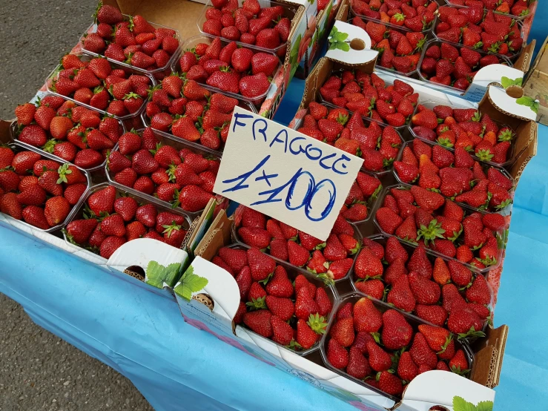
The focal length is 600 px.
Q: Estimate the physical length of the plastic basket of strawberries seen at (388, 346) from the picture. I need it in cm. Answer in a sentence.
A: Based on the photo, the length of the plastic basket of strawberries seen at (388, 346) is estimated at 18.3 centimetres.
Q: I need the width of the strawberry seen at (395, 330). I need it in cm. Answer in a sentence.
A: The physical width of the strawberry seen at (395, 330) comes out to 3.6 centimetres.
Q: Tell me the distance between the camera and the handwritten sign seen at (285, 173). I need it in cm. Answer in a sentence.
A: In camera coordinates, the handwritten sign seen at (285, 173) has a depth of 73.0 centimetres.
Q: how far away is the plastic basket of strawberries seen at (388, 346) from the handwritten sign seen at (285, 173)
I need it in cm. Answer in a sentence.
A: The distance of the handwritten sign seen at (285, 173) from the plastic basket of strawberries seen at (388, 346) is about 24.7 centimetres.
